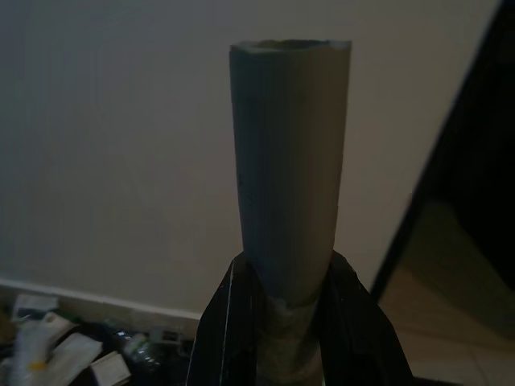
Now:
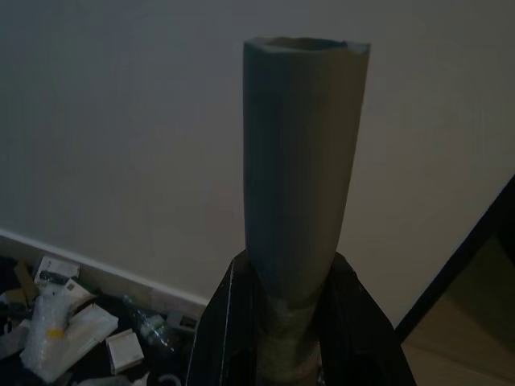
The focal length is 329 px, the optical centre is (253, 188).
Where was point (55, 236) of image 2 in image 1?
[30, 272]
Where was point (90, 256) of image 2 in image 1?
[67, 287]
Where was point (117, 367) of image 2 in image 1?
out of view
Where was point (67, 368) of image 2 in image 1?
out of view
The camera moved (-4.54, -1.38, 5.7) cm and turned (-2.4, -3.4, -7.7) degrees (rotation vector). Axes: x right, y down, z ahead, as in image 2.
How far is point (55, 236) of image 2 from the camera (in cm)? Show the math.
In image 1: (30, 272)
Lens distortion: small
Without the rotation = (30, 272) rotated by (2.4, 3.4, 7.7) degrees = (51, 227)
Shift in y = 227 - 236 = -9 px, too small to triangulate
Depth by eye: about 76.2 cm
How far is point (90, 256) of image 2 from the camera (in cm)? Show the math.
In image 1: (67, 287)
Lens distortion: small
Without the rotation = (67, 287) rotated by (2.4, 3.4, 7.7) degrees = (84, 246)
Shift in y = 246 - 256 = -10 px
Pixels from centre = 246 - 188 = 58 px
Depth = (focal length * move down - pixels from centre * move ahead) / shift = (329 * (-1.38) - 58 * 5.7) / (-10) = (-454.02 - 330.6) / (-10) = -784.62 / (-10) = 78.5 cm
